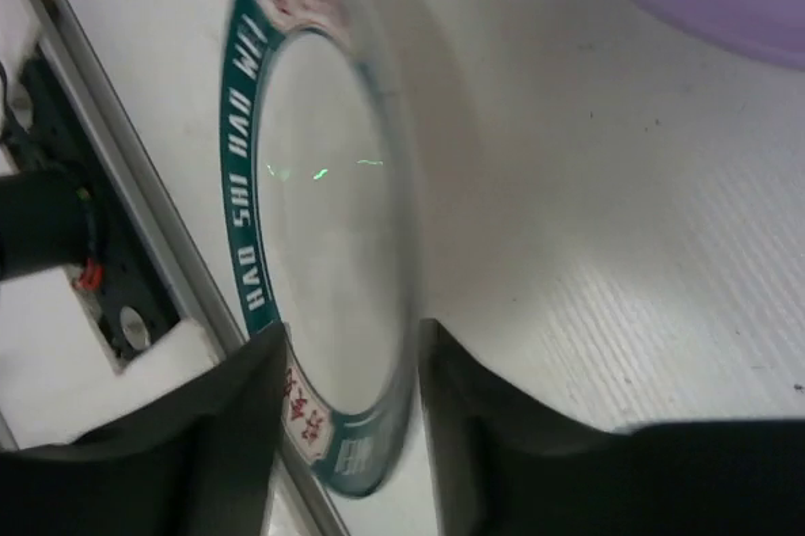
### lateral offset of the metal strip at <67, 48> from the gripper fingers in centimeters? A rough figure will do. Say it as you would aloud.
eighteen centimetres left

### How far ahead of the fingertips, along the approach axis, is the metal strip at <67, 48> in centimeters? A rough figure will do. Say it as you would aloud.
twenty-two centimetres

